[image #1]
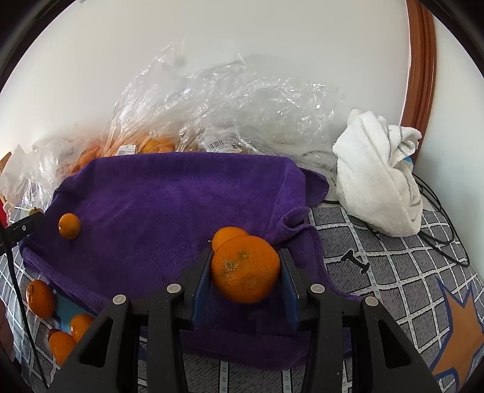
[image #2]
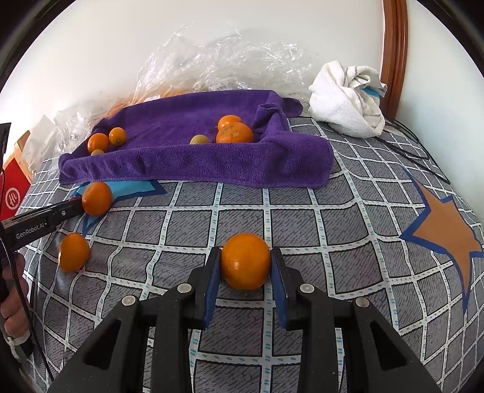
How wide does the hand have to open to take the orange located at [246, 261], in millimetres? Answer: roughly 29mm
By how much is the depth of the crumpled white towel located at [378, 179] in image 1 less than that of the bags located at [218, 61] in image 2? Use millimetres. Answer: 172mm
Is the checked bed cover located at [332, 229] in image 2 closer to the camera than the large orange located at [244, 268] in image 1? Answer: nope
